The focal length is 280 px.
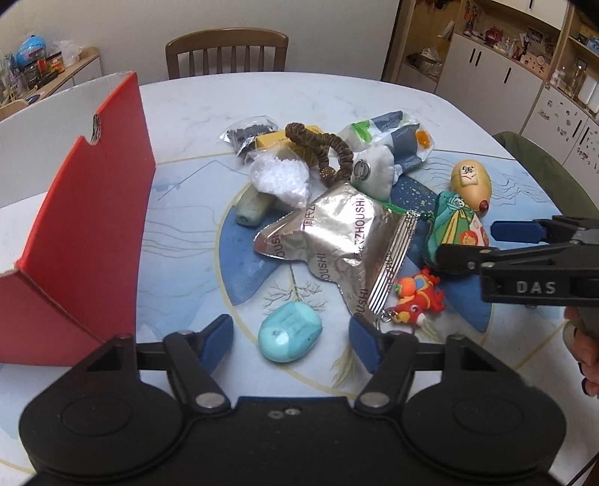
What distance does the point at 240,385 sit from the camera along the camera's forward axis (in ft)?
0.447

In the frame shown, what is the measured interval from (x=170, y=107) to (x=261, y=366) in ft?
1.243

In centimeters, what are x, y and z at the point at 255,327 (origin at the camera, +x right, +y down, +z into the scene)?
(-2.9, 4.4, 15.7)

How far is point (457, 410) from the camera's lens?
0.163 feet

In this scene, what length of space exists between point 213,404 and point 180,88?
1.643 feet

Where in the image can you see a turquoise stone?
[290, 337]

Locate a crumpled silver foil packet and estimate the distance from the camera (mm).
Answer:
[337, 239], 165 mm

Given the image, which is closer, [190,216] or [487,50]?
[190,216]

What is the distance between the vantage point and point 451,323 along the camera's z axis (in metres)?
0.155

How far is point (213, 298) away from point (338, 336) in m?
0.080

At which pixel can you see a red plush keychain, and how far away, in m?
(417, 299), 0.153 m

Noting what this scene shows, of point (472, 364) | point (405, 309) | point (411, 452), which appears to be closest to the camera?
point (411, 452)

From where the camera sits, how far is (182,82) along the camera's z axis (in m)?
0.406

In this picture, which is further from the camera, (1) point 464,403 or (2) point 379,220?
(2) point 379,220

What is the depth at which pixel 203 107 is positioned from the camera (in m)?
0.337

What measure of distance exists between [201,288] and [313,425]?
137 millimetres

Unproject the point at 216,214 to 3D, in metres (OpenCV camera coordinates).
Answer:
(-0.069, -0.030, 0.208)

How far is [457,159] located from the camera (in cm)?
28.0

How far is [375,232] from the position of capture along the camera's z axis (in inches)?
6.56

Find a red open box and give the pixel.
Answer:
(94, 224)

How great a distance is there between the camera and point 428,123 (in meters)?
0.335
